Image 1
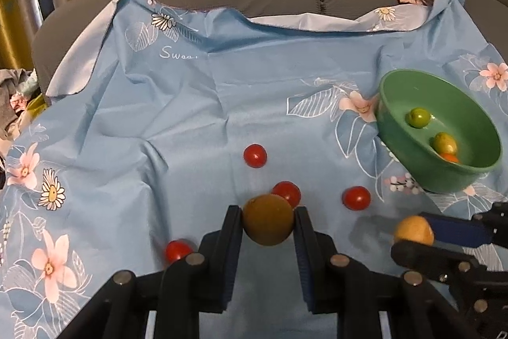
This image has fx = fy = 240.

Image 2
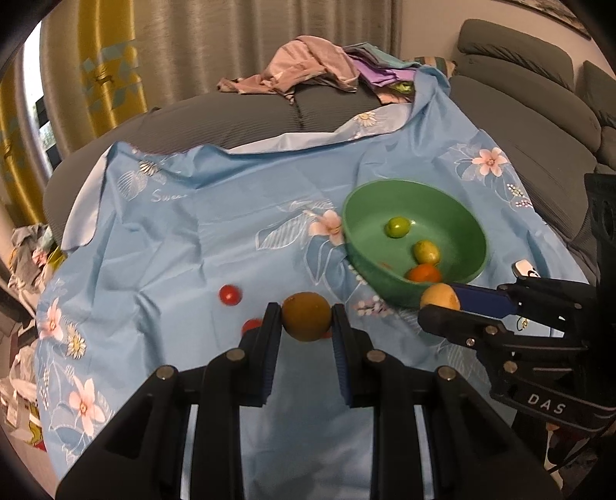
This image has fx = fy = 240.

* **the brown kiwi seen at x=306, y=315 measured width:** 0.9 inches
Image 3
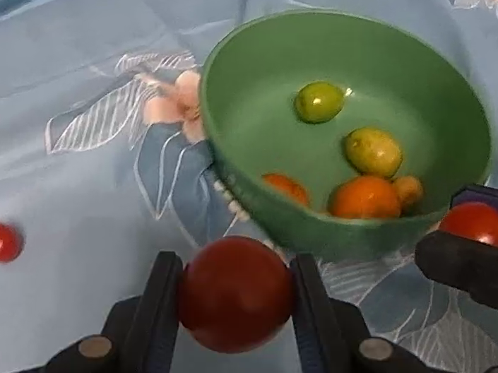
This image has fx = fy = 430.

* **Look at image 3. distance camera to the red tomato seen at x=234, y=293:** 4.0 inches
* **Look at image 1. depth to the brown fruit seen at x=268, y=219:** 4.2 inches
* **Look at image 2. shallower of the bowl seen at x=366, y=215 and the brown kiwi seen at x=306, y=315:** the brown kiwi
